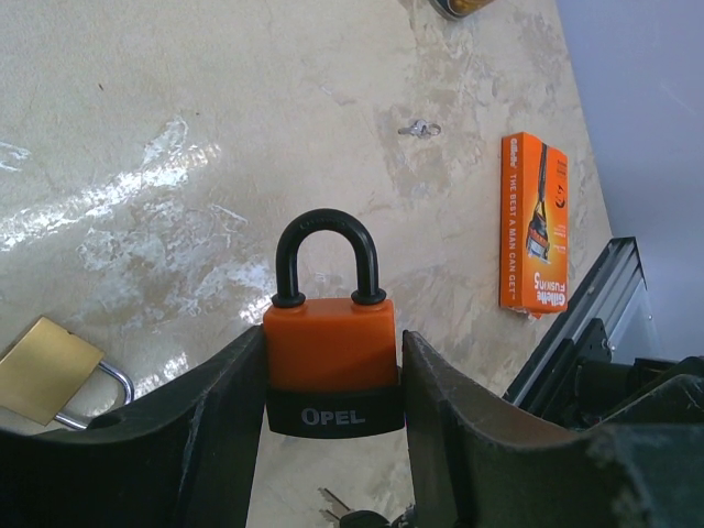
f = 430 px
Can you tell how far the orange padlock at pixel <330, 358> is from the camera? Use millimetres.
I'd estimate 132 mm.
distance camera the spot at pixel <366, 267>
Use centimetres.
That's 13.2 cm.
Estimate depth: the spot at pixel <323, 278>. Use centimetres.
It's 29.0 cm away.
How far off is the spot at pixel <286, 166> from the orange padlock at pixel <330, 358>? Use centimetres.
approx 17.3 cm
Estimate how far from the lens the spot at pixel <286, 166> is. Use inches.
Around 10.8 in.
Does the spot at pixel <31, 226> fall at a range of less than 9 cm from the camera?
No
